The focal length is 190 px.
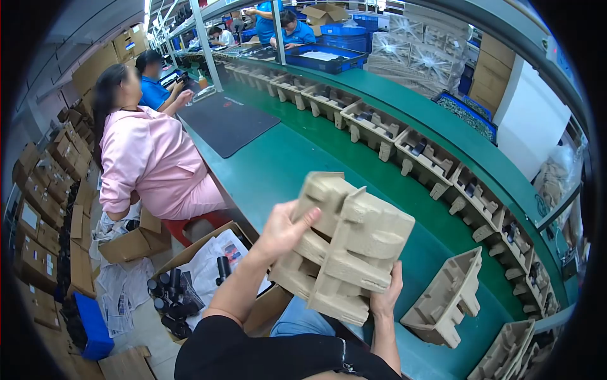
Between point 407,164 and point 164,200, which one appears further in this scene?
point 164,200

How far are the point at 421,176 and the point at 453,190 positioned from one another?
0.415 feet

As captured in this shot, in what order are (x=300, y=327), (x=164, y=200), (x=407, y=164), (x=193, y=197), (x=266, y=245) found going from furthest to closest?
1. (x=193, y=197)
2. (x=164, y=200)
3. (x=407, y=164)
4. (x=300, y=327)
5. (x=266, y=245)

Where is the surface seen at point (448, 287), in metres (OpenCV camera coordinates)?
(0.366, 0.229, 0.328)

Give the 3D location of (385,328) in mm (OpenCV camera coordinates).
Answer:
(163, 257, 276)

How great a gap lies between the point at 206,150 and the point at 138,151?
311 millimetres

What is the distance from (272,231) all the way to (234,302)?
0.161 metres

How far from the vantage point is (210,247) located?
869 millimetres

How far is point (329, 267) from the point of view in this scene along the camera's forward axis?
0.275 metres

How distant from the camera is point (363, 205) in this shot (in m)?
0.263

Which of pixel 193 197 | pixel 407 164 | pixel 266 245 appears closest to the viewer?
pixel 266 245

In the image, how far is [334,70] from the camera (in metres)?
1.015

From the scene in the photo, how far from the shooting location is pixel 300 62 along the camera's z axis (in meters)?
1.215

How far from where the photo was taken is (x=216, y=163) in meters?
0.698

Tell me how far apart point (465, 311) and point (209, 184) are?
3.356 feet

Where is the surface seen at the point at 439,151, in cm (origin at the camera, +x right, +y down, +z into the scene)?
(47.7, -14.3, 52.7)

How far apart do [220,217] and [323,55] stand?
1441 millimetres

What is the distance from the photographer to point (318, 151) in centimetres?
65.9

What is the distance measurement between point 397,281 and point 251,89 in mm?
1239

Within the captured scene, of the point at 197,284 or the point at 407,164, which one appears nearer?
the point at 407,164

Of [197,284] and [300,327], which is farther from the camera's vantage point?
[197,284]

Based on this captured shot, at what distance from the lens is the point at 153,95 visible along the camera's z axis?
35.43 inches

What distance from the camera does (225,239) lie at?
34.87 inches
